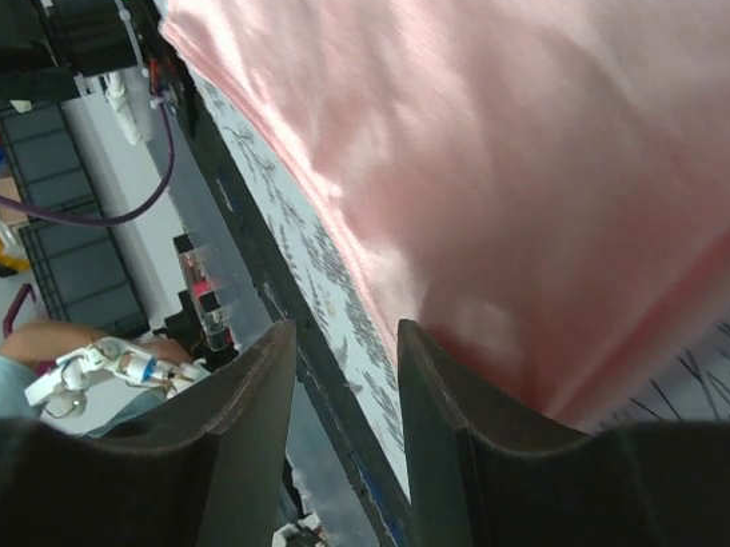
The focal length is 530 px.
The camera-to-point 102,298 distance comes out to 2173 millimetres.
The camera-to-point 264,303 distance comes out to 425 millimetres.
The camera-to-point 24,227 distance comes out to 2214 millimetres.
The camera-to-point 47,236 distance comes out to 2216 millimetres.
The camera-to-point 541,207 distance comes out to 93 millimetres.
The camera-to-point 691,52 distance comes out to 64 millimetres.
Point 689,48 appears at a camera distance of 64 millimetres.
